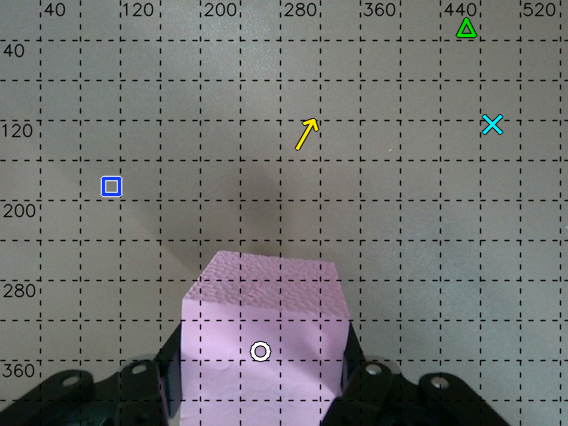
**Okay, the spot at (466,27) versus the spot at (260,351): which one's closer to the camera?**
The spot at (260,351), it seems.

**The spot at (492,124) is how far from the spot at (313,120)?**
Best guess: 11.1 cm.

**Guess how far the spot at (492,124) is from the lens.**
Approximately 21.1 cm.

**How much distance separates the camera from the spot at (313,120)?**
Approximately 21.6 cm.

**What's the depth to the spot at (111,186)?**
Looks like 23.2 cm.

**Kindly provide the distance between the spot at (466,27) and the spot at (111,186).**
About 24.2 cm, straight-line.

